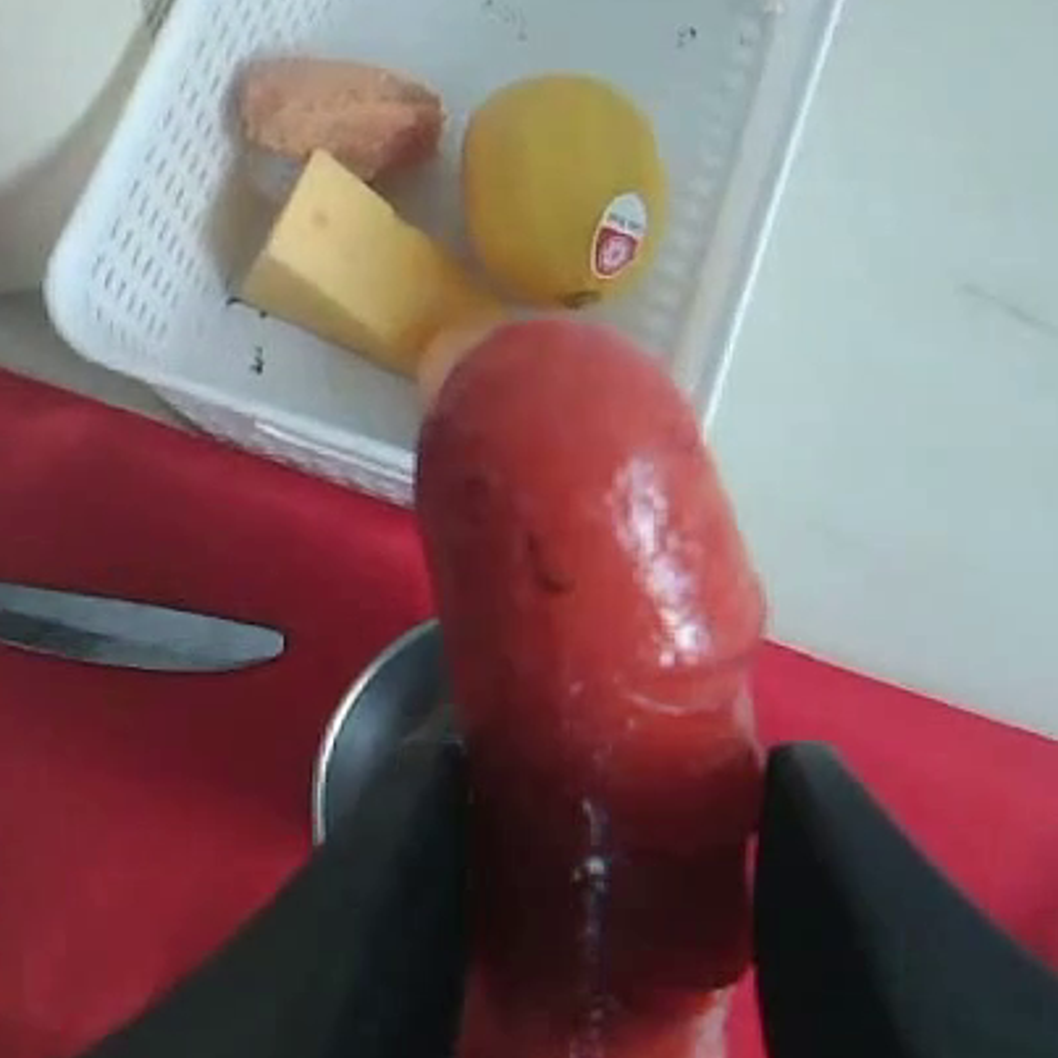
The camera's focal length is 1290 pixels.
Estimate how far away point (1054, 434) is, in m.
0.391
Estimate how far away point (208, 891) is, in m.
0.331
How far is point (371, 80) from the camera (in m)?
0.351
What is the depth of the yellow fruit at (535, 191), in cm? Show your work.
Physical span ≈ 5.5 cm
Edges: (463, 191), (665, 191)
Apparent span = 665 − 463 = 202 px
Depth = focal length × physical span ÷ apparent span = 1290 × 5.5 ÷ 202 = 35.1 cm
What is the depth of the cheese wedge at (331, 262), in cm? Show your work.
Physical span ≈ 5.0 cm
Edges: (277, 220), (428, 338)
Apparent span = √((428 − 277)² + (338 − 220)²) = 192 px
Depth = focal length × physical span ÷ apparent span = 1290 × 5.0 ÷ 192 = 33.6 cm
